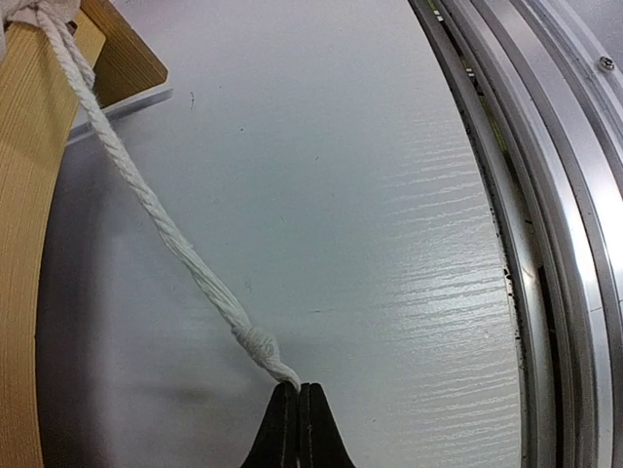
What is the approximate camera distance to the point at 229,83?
0.608 feet

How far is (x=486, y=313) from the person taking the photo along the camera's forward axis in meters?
0.116

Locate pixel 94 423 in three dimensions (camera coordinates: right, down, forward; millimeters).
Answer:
(-115, 108, 137)

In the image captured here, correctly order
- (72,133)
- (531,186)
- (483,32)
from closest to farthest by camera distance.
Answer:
(531,186)
(483,32)
(72,133)

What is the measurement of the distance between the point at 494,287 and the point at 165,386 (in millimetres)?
153

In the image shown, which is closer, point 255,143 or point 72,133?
point 255,143

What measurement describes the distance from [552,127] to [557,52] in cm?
5.9

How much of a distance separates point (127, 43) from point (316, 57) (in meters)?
0.107

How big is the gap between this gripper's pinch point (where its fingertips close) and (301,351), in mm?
35

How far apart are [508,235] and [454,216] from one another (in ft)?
0.090

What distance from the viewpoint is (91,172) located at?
19.1cm

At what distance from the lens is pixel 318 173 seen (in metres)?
0.152

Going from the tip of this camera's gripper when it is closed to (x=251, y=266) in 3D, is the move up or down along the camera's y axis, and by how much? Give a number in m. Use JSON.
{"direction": "up", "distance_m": 0.036}

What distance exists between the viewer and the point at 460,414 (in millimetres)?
106

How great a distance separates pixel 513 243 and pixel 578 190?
4.1 centimetres

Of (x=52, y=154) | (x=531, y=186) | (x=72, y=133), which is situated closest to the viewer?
(x=52, y=154)

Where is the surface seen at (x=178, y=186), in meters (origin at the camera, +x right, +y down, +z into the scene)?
(-0.066, -0.022, 0.169)

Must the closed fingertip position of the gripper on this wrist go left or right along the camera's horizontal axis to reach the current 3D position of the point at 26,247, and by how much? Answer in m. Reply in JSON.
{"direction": "left", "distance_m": 0.101}

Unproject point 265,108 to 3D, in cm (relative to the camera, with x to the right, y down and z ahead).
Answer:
(-2.0, -6.5, 17.2)

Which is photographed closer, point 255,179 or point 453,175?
point 453,175

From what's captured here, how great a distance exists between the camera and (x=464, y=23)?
155mm

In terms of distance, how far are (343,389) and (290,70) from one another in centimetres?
16.6

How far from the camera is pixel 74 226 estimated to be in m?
0.180

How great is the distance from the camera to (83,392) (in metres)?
0.144

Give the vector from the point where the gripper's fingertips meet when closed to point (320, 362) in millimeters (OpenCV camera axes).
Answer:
(8, 1, 32)

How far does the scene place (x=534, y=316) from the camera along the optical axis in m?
0.110

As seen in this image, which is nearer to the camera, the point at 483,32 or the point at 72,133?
the point at 483,32
